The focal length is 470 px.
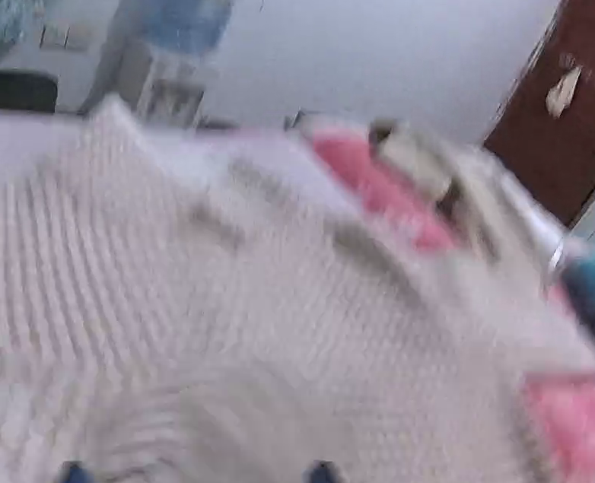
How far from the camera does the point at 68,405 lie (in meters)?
0.178

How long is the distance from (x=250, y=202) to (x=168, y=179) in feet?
0.279

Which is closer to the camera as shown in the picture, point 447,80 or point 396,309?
point 396,309

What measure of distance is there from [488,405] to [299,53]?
1796 millimetres

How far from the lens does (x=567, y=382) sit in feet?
1.472

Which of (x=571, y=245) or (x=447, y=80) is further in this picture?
(x=447, y=80)

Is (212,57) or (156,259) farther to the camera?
(212,57)

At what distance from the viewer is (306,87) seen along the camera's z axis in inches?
79.08

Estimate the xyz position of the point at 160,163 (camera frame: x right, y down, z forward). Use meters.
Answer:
(-0.103, -0.064, 0.357)

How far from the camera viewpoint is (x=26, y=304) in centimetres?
20.8

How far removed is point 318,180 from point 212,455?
1.325 ft

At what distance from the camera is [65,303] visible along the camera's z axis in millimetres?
222

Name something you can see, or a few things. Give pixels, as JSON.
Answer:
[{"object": "water dispenser", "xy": [185, 8]}, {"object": "brown door", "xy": [588, 92]}]

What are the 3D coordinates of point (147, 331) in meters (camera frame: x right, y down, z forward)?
(-0.079, 0.047, 0.236)

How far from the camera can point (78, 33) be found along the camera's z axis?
1.425 metres

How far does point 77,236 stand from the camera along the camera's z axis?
0.884 ft

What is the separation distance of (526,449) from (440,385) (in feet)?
0.303

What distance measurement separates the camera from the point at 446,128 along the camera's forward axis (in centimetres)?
272.5
